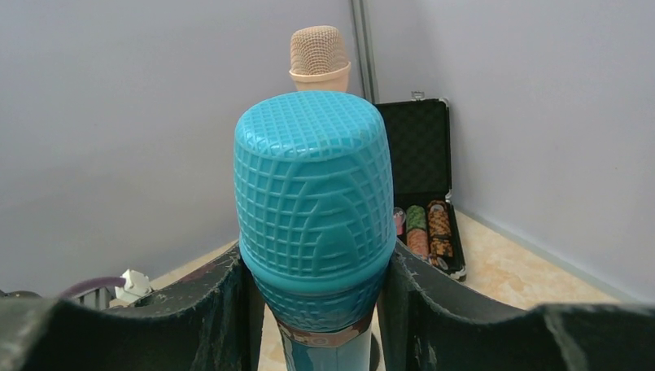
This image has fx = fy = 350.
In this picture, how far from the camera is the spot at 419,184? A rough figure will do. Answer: About 75 cm
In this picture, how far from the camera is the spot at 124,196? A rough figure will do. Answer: About 70 cm
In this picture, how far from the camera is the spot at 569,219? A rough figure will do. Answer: About 58 cm
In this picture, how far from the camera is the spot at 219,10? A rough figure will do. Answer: About 66 cm
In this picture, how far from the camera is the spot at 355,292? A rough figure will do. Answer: About 9 cm
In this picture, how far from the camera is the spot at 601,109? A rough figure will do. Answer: About 47 cm
